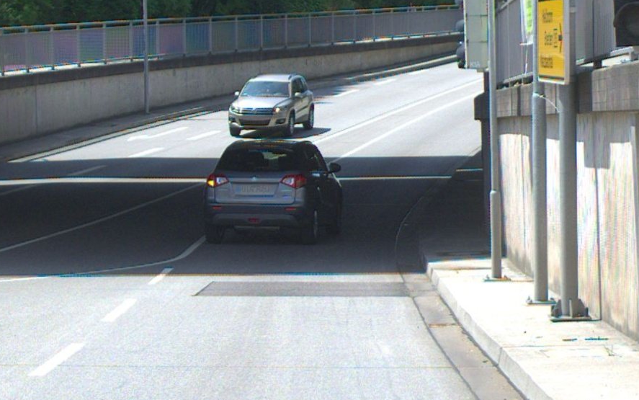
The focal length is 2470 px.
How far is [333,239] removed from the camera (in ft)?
125

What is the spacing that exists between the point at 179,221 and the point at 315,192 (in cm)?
556

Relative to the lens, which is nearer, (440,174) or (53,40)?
(440,174)

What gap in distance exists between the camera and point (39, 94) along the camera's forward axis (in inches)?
2698

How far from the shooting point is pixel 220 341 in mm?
21456

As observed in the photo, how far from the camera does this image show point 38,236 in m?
38.1

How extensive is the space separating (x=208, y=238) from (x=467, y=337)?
16761 mm

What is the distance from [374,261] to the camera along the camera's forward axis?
33.4 metres

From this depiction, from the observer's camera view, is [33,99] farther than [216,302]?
Yes

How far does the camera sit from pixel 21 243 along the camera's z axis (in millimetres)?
36629

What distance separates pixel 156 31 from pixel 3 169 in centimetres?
2138

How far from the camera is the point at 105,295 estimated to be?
88.5 feet

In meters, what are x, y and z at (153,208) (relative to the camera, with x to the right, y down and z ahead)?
(-3.10, 0.16, 45.98)

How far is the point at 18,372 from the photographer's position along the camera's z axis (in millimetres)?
18240

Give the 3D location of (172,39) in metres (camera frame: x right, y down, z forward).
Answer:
(-4.69, -5.11, 79.00)

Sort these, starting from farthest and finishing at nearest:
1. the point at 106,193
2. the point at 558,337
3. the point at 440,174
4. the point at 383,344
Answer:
the point at 440,174 > the point at 106,193 > the point at 383,344 > the point at 558,337

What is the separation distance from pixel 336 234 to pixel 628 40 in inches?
705

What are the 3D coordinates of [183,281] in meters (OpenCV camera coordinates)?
(-1.64, 0.97, 29.65)

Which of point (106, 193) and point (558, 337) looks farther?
point (106, 193)

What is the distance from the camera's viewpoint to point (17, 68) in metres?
67.6

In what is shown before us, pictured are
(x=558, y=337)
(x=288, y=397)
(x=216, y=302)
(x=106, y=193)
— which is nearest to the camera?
(x=288, y=397)

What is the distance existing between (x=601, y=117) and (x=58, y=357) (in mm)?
6164

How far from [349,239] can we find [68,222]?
247 inches
